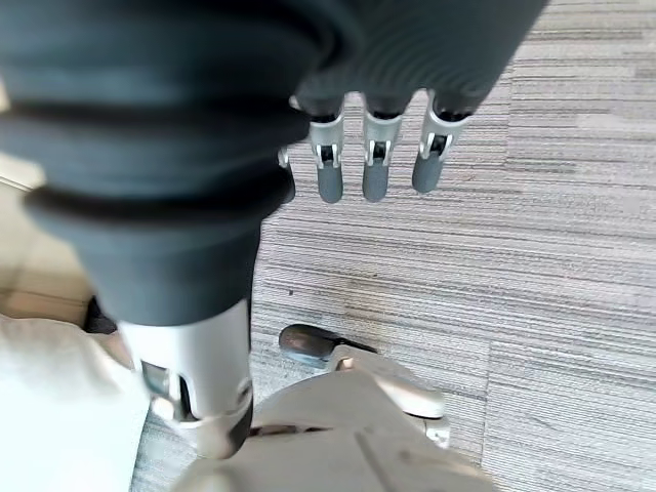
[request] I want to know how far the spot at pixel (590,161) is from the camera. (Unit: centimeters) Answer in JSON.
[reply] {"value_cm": 57.3}
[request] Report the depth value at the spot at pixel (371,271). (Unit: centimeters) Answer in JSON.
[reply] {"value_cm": 63.4}
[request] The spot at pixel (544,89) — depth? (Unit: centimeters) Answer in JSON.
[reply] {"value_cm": 62.2}
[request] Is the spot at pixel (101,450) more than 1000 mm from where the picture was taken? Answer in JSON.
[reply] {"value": false}
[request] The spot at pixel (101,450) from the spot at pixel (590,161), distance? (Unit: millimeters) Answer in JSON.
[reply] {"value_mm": 1002}
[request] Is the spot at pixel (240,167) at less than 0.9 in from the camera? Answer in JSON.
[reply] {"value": false}
